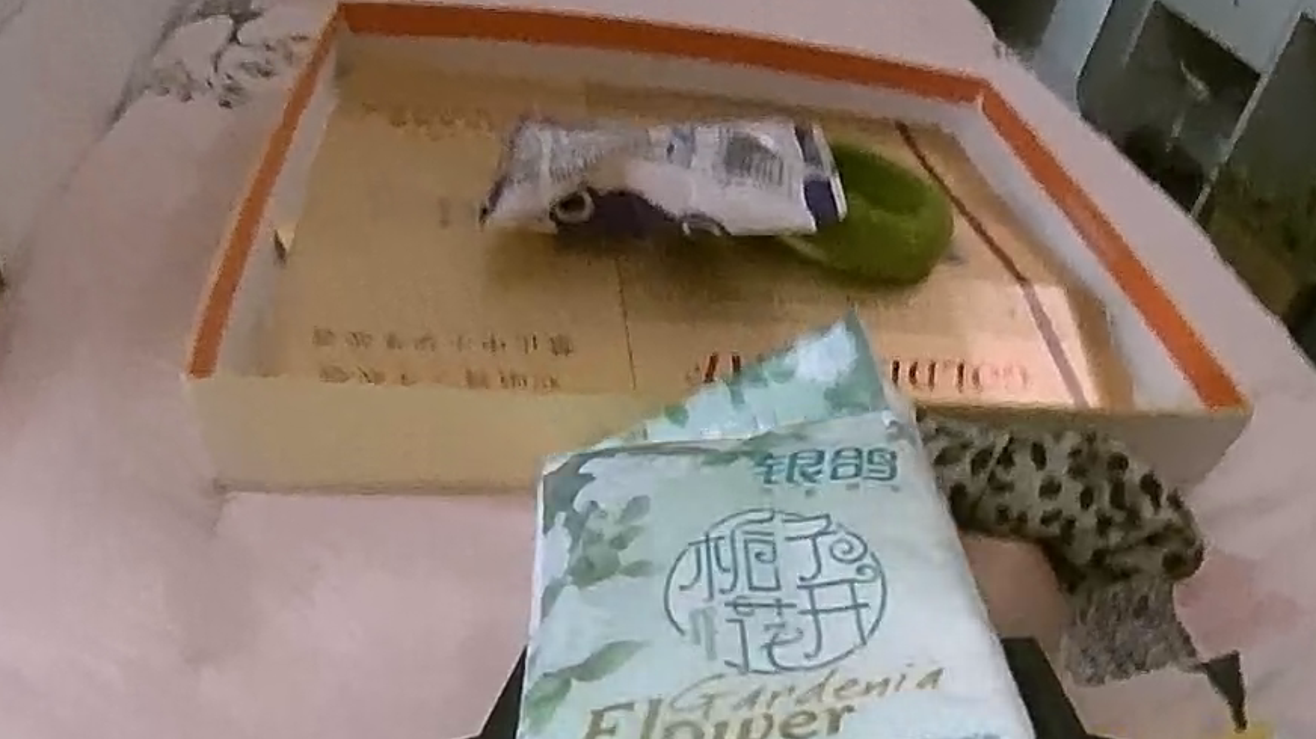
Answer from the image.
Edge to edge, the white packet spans 2.8 cm.
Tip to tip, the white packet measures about 10.3 cm.
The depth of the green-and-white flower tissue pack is 10.6 cm.
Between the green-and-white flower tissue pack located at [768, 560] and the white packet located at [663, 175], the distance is 18.4 cm.
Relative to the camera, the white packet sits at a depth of 26.5 cm.
